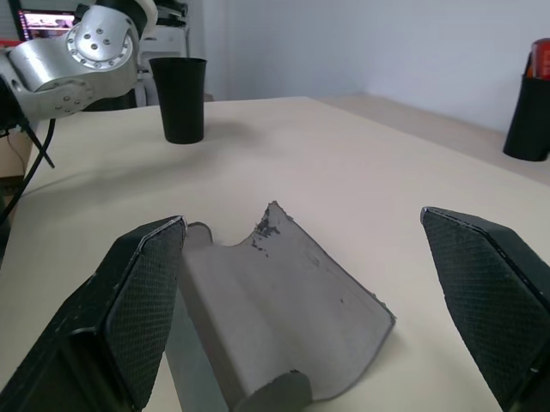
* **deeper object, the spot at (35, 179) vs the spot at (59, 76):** the spot at (35, 179)
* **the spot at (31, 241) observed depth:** 28.7 cm
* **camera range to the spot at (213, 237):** 29.8 cm
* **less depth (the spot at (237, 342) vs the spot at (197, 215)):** the spot at (237, 342)
